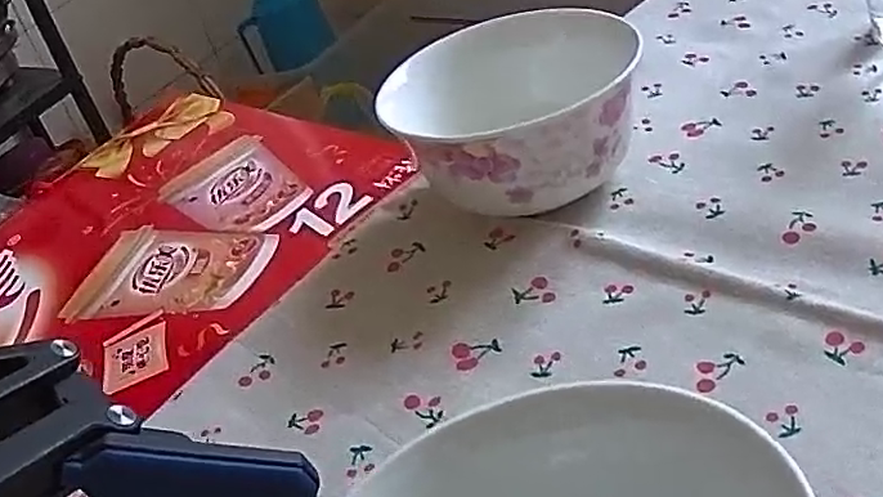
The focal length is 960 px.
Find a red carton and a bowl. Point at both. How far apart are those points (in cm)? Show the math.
Red carton: at (209, 207), depth: about 52.1 cm
Bowl: at (510, 155), depth: about 34.8 cm
Difference across the image: about 18.6 cm
Depth difference = 52.1 - 34.8 = 17.3 cm
Total distance = sqrt(difference across the image^2 + depth difference^2) = sqrt(18.6^2 + 17.3^2) = 25.4 cm
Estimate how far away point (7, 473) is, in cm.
17.1
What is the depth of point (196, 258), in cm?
48.4
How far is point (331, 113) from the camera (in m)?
1.398
